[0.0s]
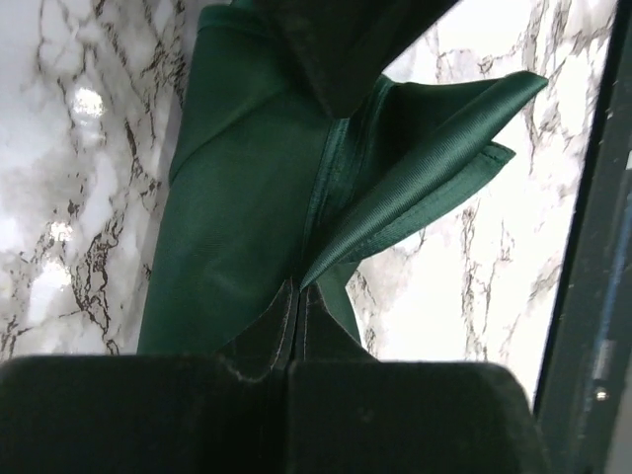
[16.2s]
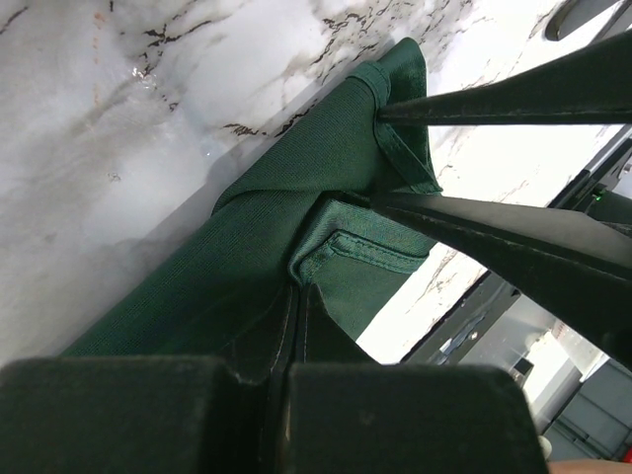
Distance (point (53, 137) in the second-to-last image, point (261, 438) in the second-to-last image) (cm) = 13.1
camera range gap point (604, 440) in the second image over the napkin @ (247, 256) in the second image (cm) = 175.4
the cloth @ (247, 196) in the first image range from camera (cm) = 16.0
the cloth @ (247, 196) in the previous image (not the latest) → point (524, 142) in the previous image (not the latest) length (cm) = 19.6
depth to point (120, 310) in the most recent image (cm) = 10.7
